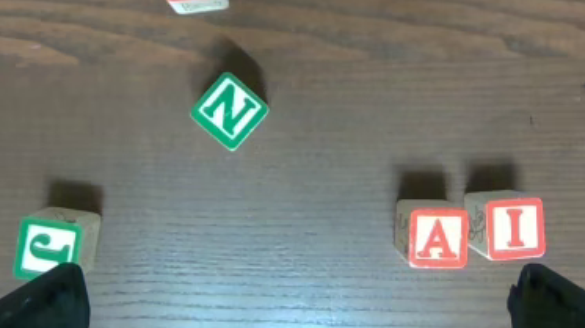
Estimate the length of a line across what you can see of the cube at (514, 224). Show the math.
Physical size ≈ 3.6 cm
Opposite edges: (471, 228), (543, 222)
Apparent size = √((543 - 471)² + (228 - 222)²) = 72 px
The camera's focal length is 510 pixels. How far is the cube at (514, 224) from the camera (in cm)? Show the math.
Depth = focal length × physical size / apparent size = 510 × 3.6 / 72 = 25.5 cm
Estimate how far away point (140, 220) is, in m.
0.279
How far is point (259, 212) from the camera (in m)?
0.283
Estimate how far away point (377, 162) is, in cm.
28.7
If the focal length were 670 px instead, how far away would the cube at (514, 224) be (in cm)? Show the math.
Depth = focal length × physical size / apparent size = 670 × 3.6 / 72 = 33.5 cm
